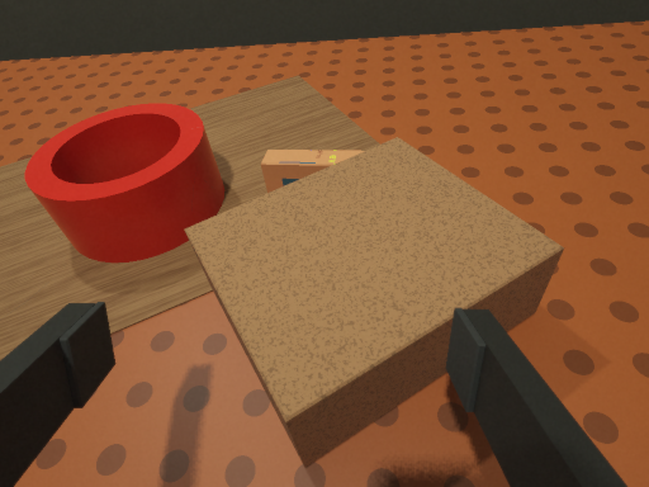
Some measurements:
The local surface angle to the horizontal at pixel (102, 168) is 90°.
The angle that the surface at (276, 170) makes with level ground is 88°.
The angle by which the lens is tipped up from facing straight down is 45°.
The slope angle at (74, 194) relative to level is 2°.
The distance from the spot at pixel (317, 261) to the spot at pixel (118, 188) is 12.1 centimetres.
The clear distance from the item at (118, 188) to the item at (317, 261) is 4.4 centimetres.
